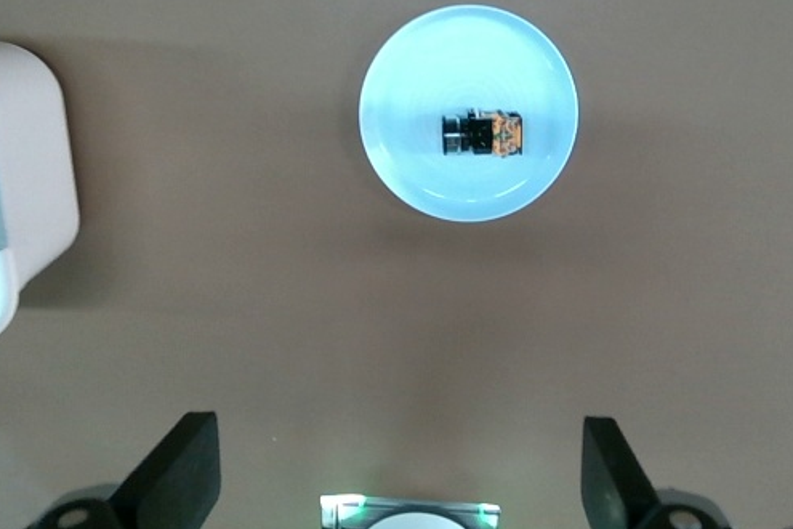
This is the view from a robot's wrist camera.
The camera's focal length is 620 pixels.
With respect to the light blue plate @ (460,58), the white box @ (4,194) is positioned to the left in the frame.
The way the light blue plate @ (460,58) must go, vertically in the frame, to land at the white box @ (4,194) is down.
